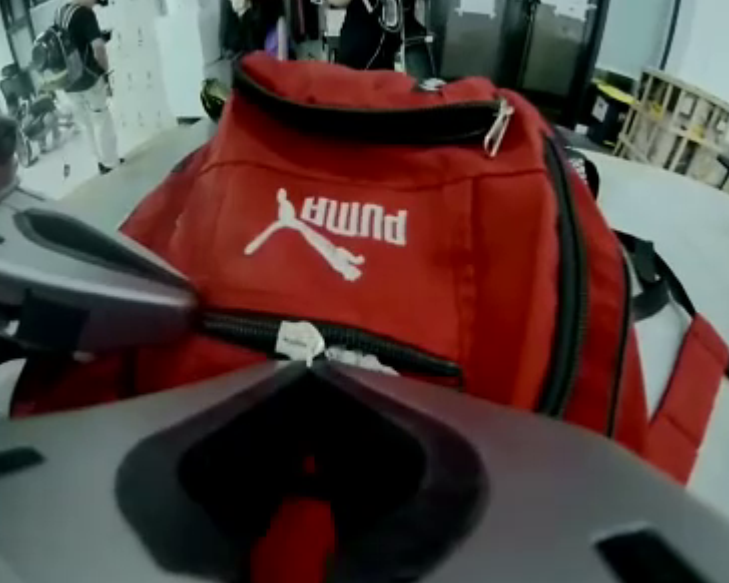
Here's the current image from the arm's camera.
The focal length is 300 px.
Need the closer of the point at 579,95 and the point at 83,187 to the camera.
=> point at 83,187
Need the closer of the point at 185,41 and the point at 245,321 to the camera.
=> point at 245,321
Need the closer of the point at 215,111 and the point at 97,35 to the camera.
=> point at 97,35
If I'm looking through this camera, how far away is the point at 335,95 in m? Just the number.
=> 0.17
I'd like to know the distance between the point at 185,41 and the point at 335,95. (in m) Just the number.
=> 2.89
Q: distance between the point at 245,321 and the point at 579,95 in m? Just the number.
=> 3.75
how far is the point at 97,35 from the point at 215,111 in real life
(in m) Just the number.
=> 1.18
